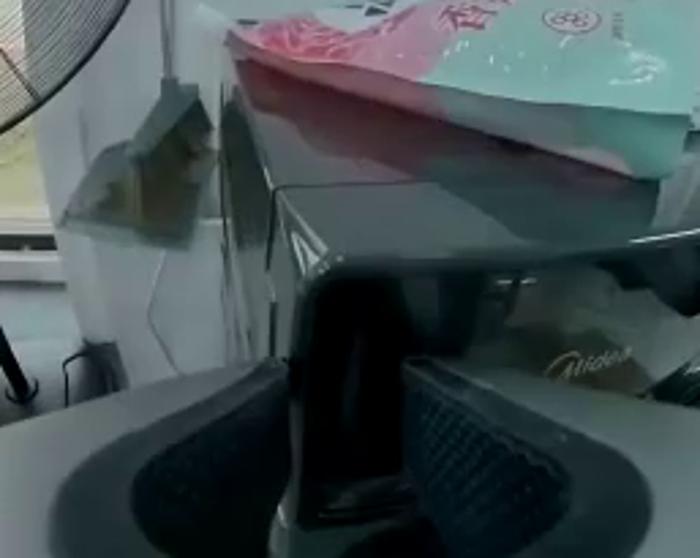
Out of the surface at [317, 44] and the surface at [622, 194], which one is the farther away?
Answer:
surface at [317, 44]
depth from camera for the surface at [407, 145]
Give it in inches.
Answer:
6
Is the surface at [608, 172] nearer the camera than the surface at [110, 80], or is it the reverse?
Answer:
surface at [608, 172]
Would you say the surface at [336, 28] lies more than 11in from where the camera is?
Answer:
No.
